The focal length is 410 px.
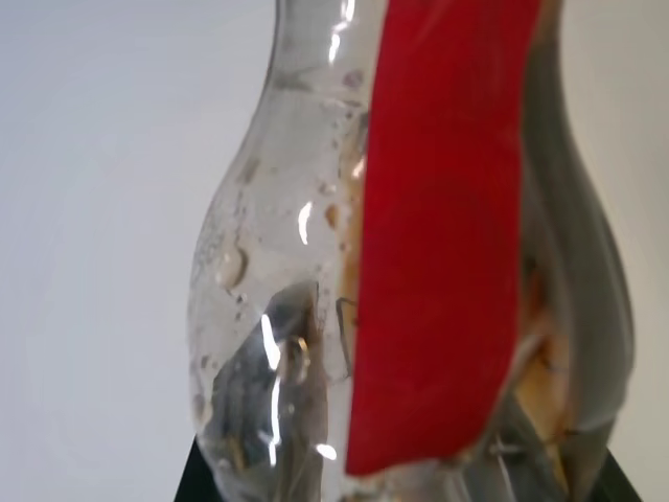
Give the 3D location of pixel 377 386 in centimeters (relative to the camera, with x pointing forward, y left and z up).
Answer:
(9.3, -1.0, -3.1)

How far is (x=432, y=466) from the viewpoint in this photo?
59 mm

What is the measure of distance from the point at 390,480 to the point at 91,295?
0.980 ft

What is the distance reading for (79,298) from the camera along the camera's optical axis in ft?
0.96

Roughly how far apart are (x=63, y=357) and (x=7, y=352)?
4.3 centimetres

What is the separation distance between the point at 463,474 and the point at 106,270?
300 millimetres

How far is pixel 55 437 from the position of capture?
28.6 centimetres

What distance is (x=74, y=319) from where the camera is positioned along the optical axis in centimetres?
29.3

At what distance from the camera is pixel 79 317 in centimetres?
29.3

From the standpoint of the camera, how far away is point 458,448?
66 mm

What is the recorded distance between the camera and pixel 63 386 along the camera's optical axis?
29.0cm

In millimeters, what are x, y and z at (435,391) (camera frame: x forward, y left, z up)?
(95, -23, -32)

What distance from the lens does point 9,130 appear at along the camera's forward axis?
0.981ft

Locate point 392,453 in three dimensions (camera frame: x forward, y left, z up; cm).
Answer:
(6.7, -0.9, -3.3)

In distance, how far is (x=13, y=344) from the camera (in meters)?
0.29
